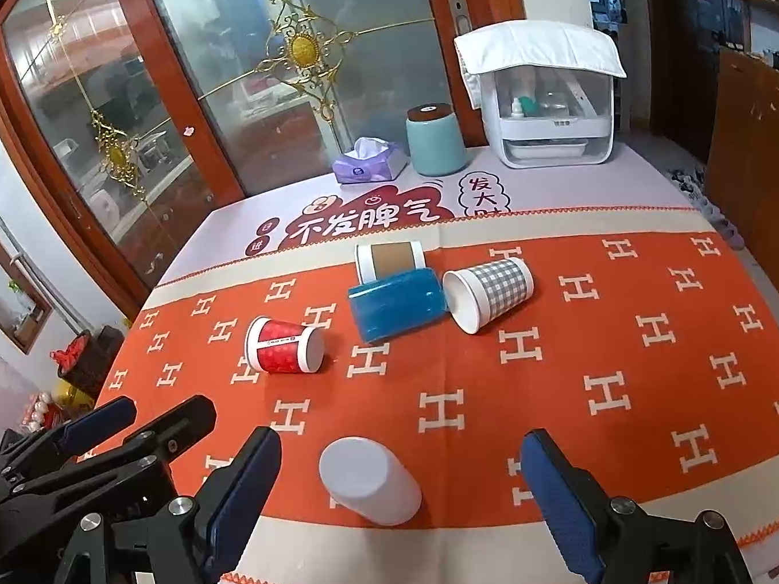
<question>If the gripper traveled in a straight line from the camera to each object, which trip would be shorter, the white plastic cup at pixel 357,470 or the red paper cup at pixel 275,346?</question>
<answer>the white plastic cup</answer>
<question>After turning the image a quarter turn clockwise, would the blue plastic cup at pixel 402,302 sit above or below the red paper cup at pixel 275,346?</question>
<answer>below</answer>
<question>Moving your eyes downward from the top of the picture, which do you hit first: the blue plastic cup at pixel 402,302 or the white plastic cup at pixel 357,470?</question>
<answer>the blue plastic cup</answer>
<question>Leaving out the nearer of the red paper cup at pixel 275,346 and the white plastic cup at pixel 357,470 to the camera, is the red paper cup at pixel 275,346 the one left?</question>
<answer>yes</answer>
